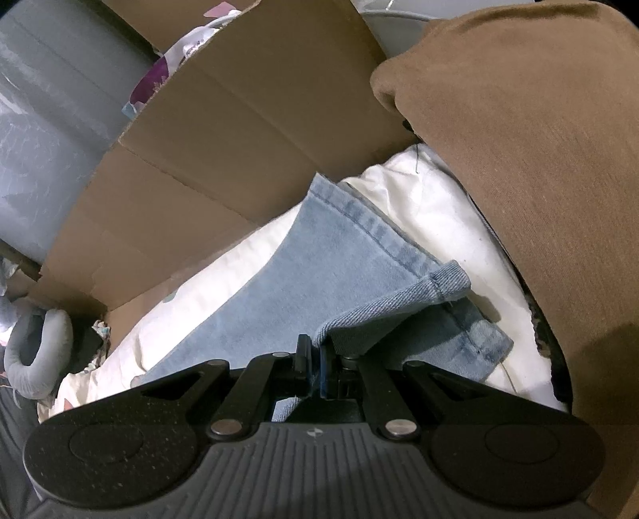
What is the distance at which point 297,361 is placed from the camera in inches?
3.97

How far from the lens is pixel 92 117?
11.61 inches

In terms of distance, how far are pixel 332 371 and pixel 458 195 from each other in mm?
189

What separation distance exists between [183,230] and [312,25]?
307 millimetres

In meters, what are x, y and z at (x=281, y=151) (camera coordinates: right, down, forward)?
(-0.042, -0.124, 0.280)

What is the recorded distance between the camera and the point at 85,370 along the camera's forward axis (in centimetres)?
46.8

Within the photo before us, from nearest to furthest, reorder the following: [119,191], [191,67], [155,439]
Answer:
[155,439]
[191,67]
[119,191]

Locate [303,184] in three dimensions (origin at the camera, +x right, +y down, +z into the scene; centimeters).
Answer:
(-2.1, -10.1, 32.1)

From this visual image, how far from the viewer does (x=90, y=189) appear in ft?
0.973

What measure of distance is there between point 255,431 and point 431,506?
0.039m

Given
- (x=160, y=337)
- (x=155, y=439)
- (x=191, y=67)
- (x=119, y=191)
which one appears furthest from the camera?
(x=160, y=337)

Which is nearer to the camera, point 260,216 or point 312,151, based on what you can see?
point 312,151

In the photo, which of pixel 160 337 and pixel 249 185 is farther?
pixel 160 337

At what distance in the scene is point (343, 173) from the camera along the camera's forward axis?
30.8 cm

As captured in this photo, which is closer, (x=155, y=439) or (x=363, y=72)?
(x=155, y=439)

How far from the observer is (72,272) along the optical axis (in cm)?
45.5

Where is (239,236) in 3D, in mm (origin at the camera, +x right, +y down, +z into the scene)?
(-113, -51, 391)

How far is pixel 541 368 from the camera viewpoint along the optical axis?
0.463 ft

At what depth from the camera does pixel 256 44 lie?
0.563ft

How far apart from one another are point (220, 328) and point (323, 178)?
7.39 inches

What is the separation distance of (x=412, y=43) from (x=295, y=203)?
0.222m

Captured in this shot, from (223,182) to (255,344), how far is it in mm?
179

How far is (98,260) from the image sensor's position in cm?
42.9
